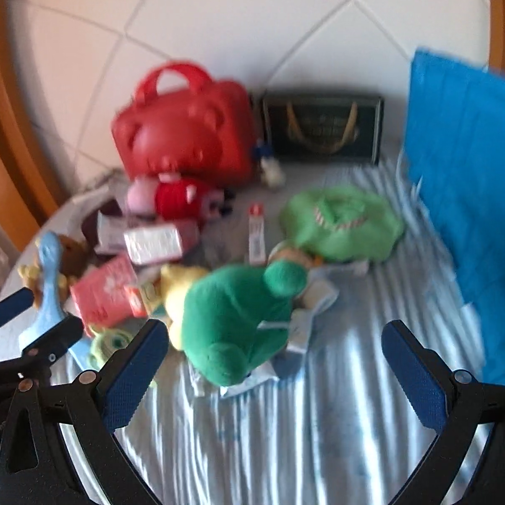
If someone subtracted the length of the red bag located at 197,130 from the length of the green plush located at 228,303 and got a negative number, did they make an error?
no
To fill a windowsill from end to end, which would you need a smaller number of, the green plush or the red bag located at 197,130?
the red bag
